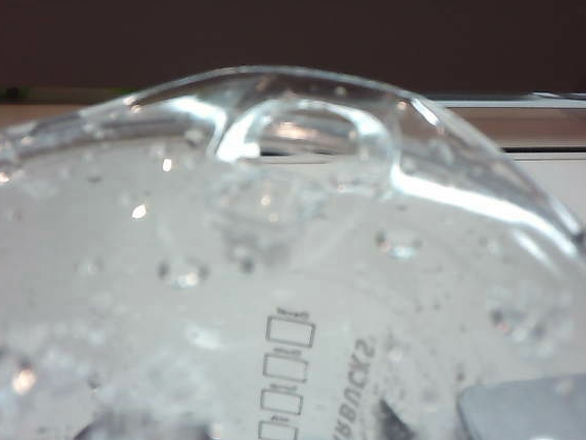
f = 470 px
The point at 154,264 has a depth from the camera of 29.3 cm.
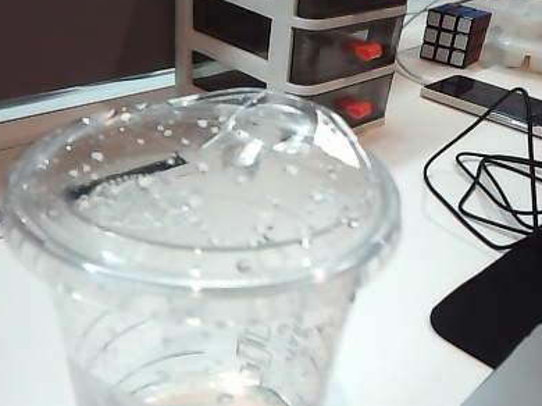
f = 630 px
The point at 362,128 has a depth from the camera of 56.5 cm.
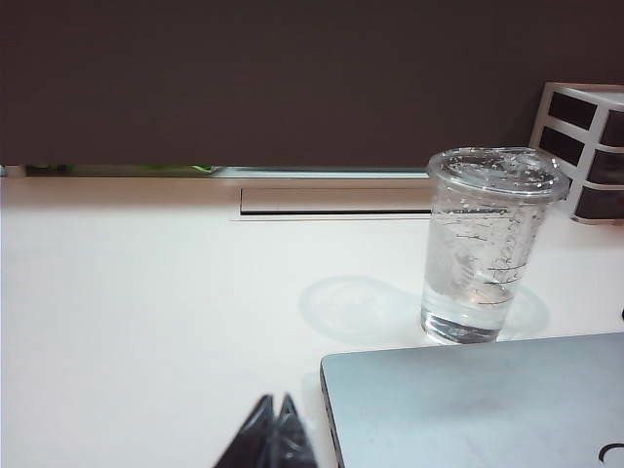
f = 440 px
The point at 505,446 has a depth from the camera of 25.9 cm.
